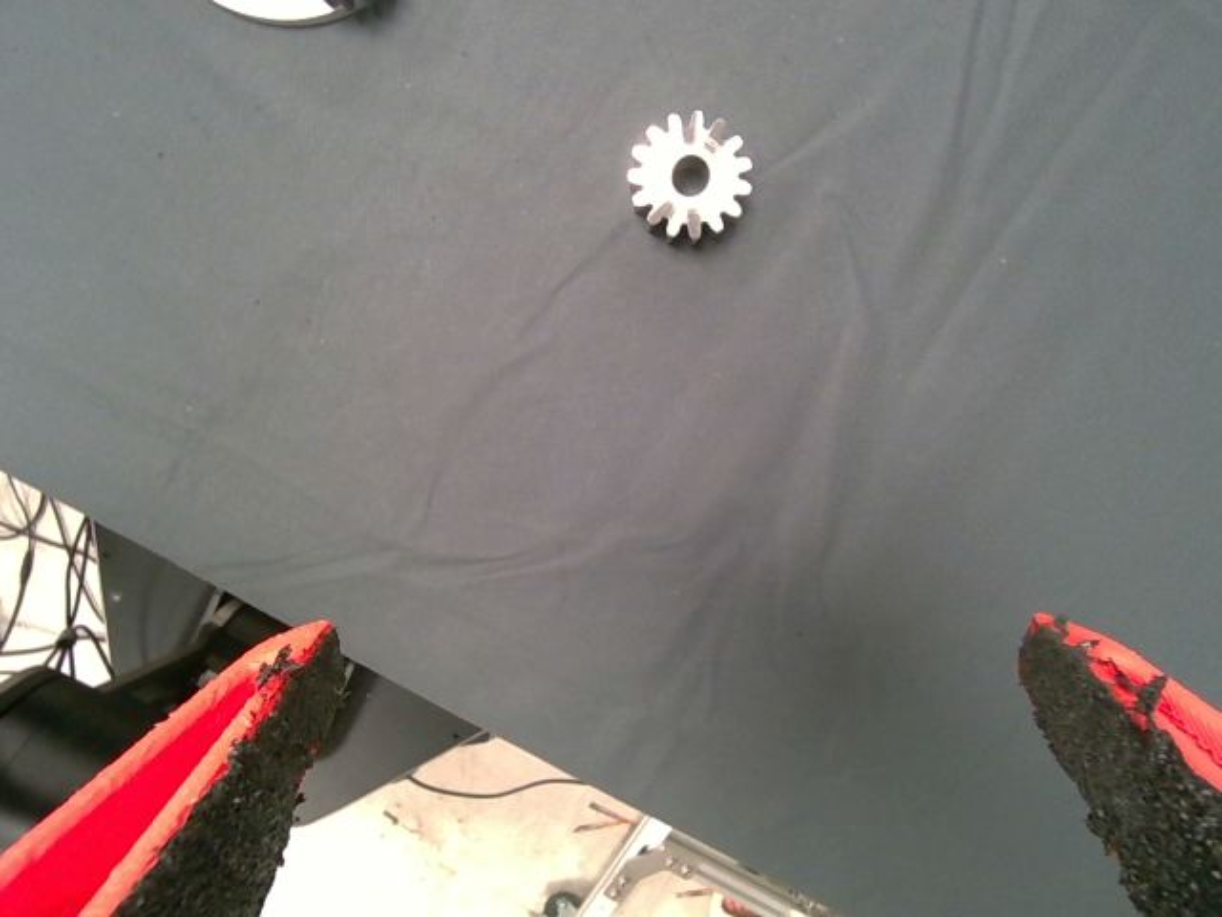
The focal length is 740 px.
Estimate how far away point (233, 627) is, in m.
0.88
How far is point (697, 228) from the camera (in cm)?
31.3
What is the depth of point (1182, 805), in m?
0.07
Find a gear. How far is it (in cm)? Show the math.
Location: (690, 182)
Opposite edges: (646, 210), (737, 135)
Apparent size = √((737 - 646)² + (210 - 135)²) = 118 px
True size ≈ 4.9 cm
Distance from the camera = focal length × true size / apparent size = 740 × 4.9 / 118 = 30.7 cm
